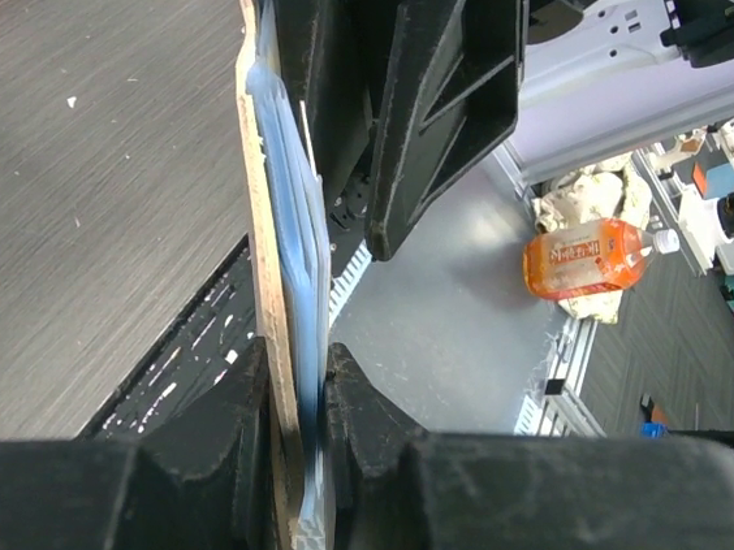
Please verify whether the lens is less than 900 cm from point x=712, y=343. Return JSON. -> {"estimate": true}
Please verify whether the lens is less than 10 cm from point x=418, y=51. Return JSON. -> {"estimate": false}
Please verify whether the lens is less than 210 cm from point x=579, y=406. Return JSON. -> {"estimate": true}
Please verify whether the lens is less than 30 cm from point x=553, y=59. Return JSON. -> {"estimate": false}
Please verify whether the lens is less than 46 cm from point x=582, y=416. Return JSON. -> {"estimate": false}
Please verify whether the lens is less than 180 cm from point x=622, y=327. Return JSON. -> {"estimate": false}
